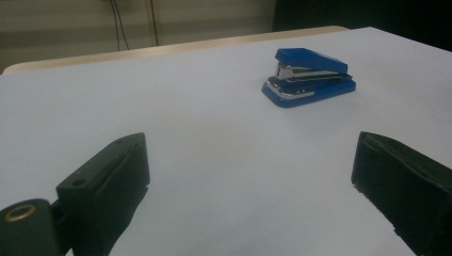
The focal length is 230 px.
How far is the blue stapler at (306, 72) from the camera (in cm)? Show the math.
Actual span ≈ 11.2 cm
Edge pixels: (265, 83), (344, 63)
Apparent span = √((344 − 265)² + (83 − 63)²) = 81 px
Depth = focal length × actual span / apparent span = 230 × 11.2 / 81 = 31.8 cm
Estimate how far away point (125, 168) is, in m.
0.07
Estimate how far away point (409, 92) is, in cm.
33.5
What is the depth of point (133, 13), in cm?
130.3
